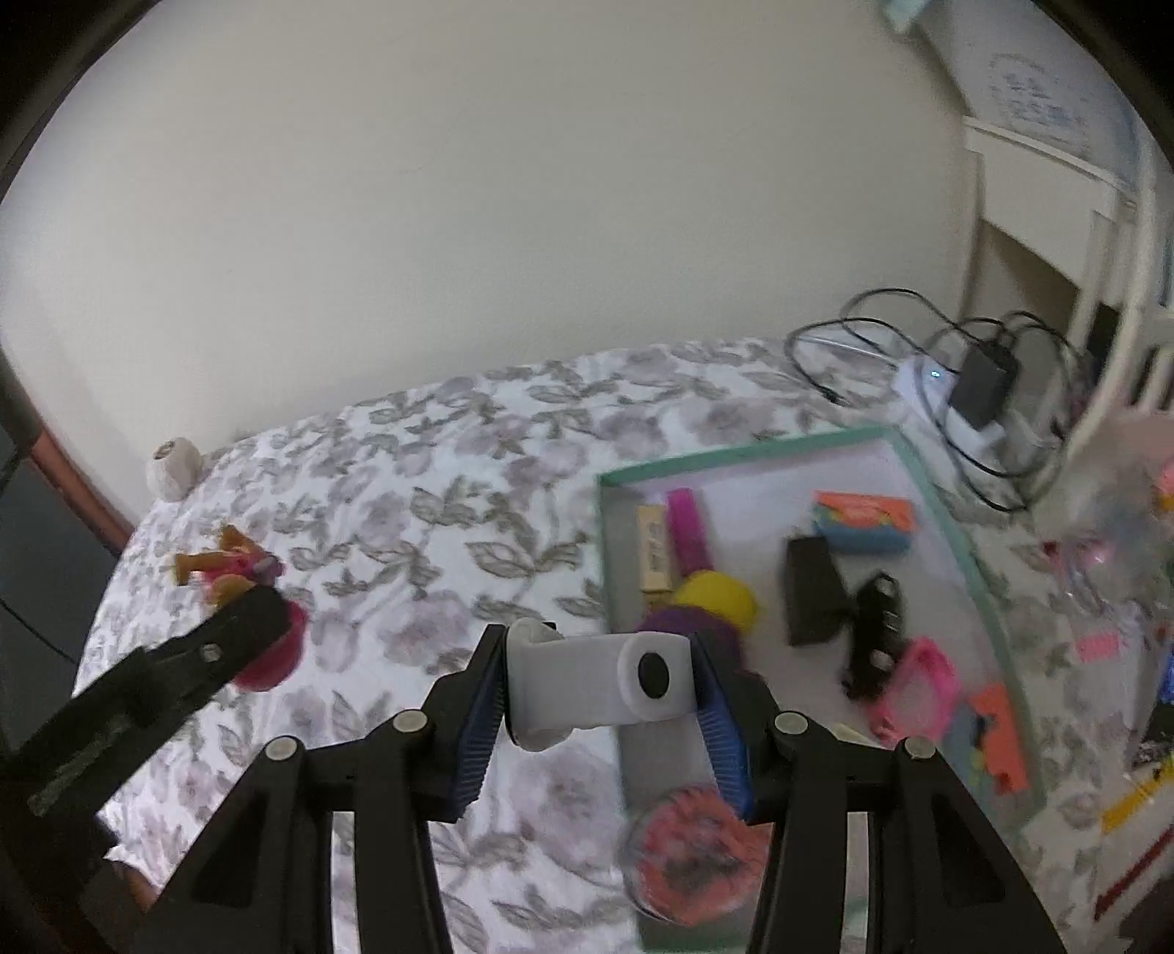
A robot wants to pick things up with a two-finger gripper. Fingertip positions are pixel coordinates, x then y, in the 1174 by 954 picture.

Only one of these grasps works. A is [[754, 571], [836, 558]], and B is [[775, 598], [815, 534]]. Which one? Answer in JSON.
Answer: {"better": "A", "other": "finger_hits_object"}

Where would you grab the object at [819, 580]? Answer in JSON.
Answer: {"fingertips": [[752, 637], [849, 566]]}

